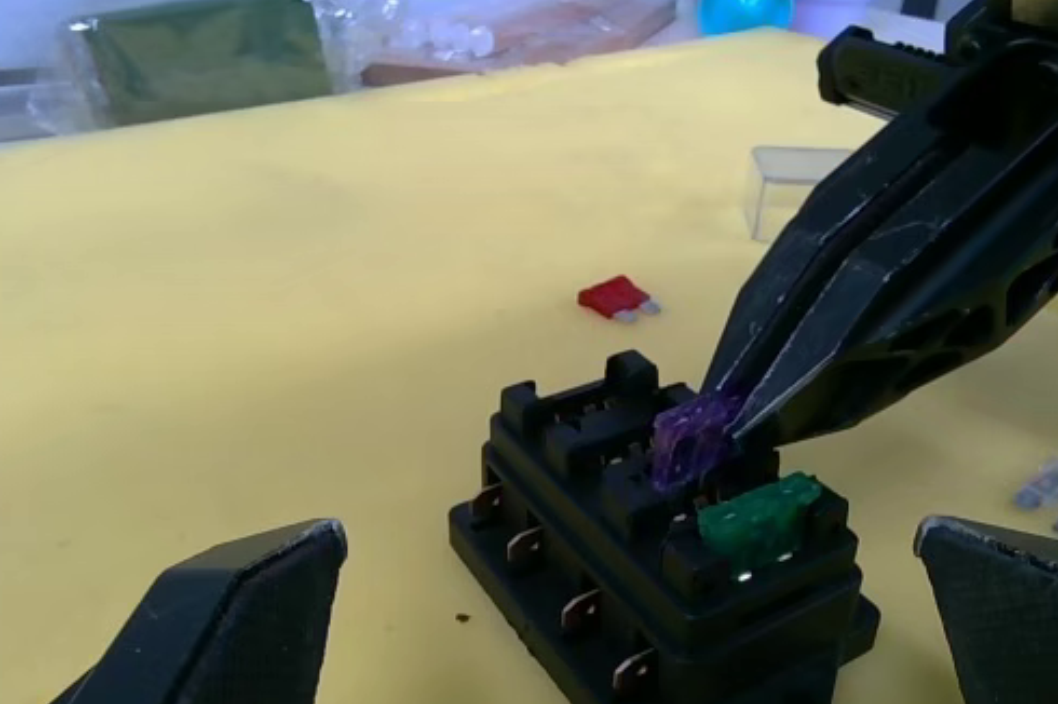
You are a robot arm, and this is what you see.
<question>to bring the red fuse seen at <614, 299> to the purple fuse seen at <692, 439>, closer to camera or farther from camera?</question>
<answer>closer</answer>
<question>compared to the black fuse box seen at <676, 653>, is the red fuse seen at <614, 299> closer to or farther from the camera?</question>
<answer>farther</answer>
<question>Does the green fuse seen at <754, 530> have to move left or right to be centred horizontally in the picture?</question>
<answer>left</answer>
